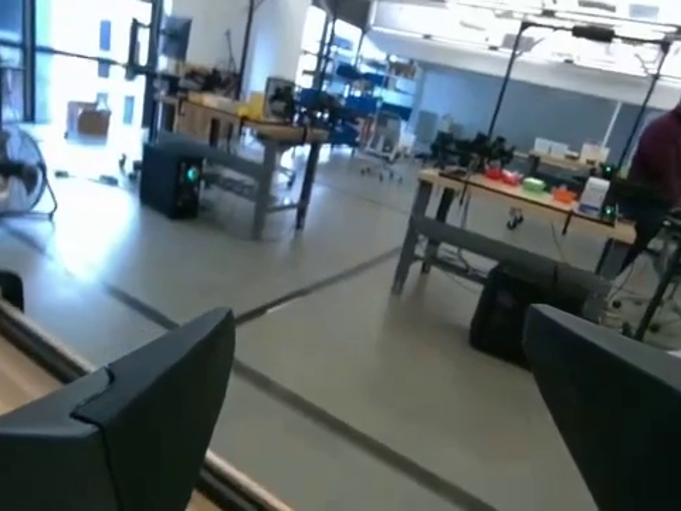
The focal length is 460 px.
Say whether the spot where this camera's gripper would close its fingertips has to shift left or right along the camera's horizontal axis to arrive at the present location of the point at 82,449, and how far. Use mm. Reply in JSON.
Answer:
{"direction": "left", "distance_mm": 43}

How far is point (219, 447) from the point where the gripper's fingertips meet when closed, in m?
1.654

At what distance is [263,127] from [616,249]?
7.567ft

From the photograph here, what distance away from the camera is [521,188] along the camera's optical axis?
278.0 cm

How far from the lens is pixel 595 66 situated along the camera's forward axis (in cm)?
420.5

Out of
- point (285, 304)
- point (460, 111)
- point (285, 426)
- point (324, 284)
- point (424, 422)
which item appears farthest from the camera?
point (460, 111)

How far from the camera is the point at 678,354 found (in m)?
2.796

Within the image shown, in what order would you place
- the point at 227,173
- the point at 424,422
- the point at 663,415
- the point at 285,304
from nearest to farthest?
the point at 663,415, the point at 424,422, the point at 285,304, the point at 227,173

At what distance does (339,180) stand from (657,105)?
3.147 m

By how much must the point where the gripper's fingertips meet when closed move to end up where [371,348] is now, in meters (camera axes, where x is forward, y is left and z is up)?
(2.285, -0.148, -0.463)

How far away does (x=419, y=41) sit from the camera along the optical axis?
4.759m

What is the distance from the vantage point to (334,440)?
172.0 centimetres

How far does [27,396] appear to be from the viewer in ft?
1.605

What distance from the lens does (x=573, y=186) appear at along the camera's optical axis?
283.9 centimetres

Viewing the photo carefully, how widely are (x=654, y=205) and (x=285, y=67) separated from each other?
3.542 metres

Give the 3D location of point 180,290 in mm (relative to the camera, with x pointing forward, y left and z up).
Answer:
(2516, 864, -189)

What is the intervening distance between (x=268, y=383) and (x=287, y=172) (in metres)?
2.336

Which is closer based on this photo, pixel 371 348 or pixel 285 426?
pixel 285 426

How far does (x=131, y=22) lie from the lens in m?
3.916

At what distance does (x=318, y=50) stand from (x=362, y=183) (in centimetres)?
153.4

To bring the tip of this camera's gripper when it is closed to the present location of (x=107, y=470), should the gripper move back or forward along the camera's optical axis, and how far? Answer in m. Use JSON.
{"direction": "back", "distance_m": 0.050}

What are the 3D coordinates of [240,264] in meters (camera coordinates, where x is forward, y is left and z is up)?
(2.992, 0.642, -0.060)

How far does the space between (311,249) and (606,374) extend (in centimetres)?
342.4

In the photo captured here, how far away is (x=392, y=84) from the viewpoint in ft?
16.135

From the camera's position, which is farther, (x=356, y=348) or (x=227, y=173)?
(x=227, y=173)

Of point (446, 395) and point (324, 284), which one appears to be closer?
point (446, 395)

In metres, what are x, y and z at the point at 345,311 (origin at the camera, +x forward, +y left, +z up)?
(2.699, -0.031, -0.327)
